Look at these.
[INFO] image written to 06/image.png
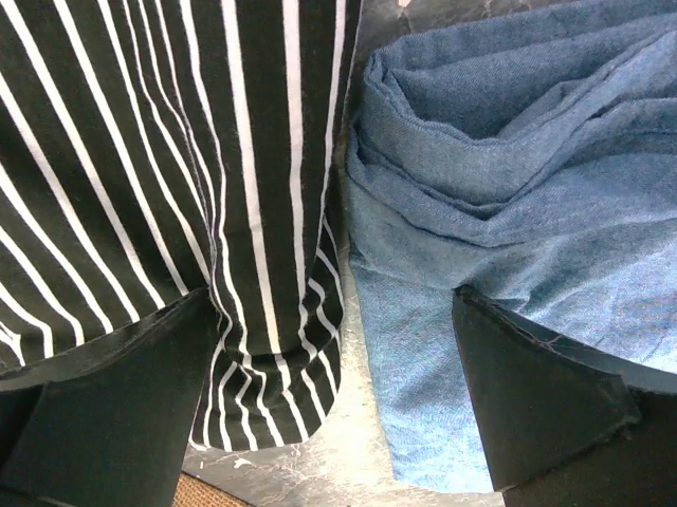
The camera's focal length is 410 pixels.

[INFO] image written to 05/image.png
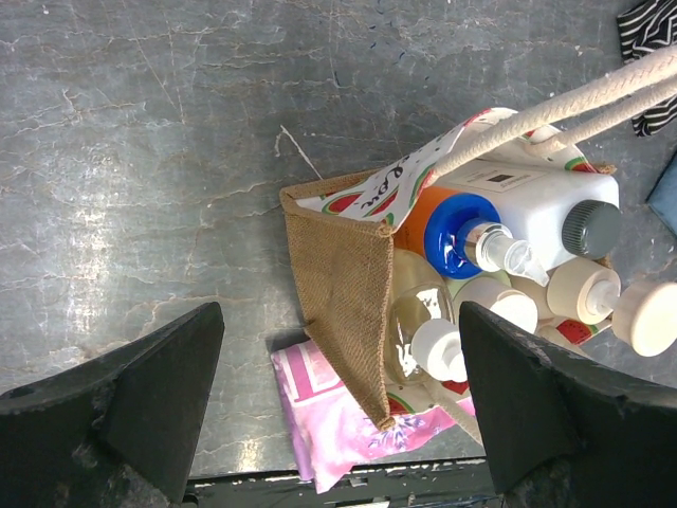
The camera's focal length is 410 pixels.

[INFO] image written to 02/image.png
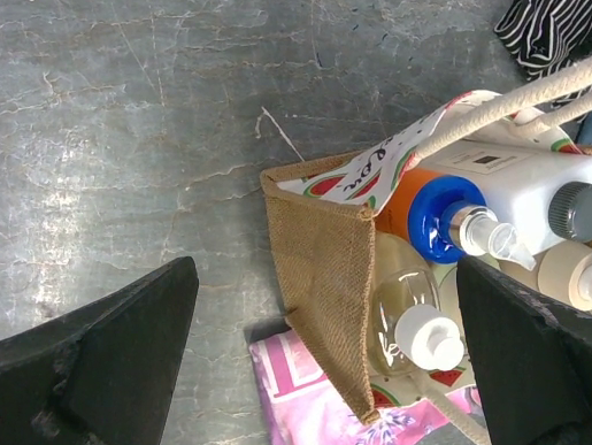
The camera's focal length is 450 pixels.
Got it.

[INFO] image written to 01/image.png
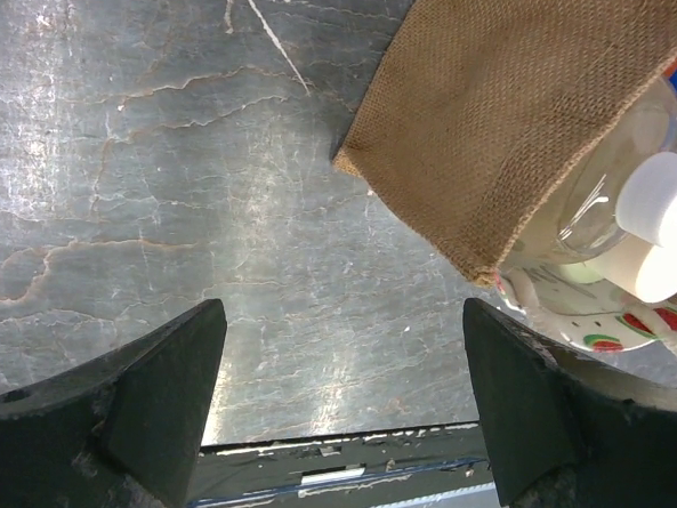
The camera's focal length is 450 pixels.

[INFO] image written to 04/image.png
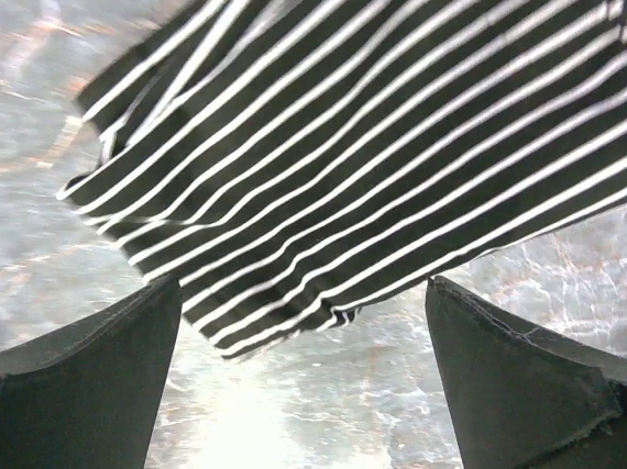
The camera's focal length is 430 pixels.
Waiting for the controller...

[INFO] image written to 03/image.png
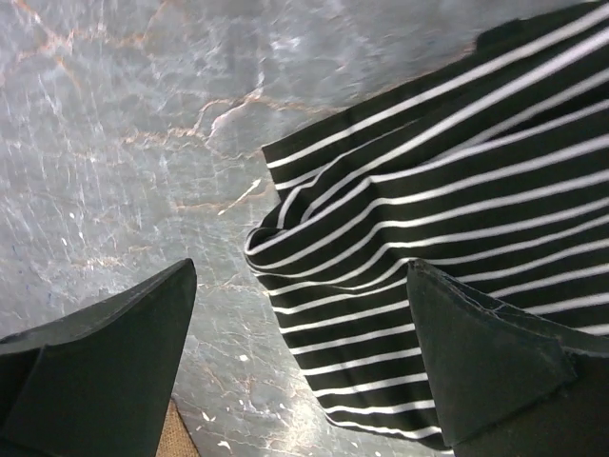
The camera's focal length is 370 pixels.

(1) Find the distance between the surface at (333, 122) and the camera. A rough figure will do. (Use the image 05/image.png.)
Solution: The surface at (333, 122) is at a depth of 349 millimeters.
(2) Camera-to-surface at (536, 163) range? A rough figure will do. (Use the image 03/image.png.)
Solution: The estimated depth of the surface at (536, 163) from the camera is 120 millimeters.
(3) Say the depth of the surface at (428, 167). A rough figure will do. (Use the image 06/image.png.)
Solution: The surface at (428, 167) has a depth from the camera of 117 millimeters.
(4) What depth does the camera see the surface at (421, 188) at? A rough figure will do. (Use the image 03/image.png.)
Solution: The camera sees the surface at (421, 188) at a depth of 133 millimeters.
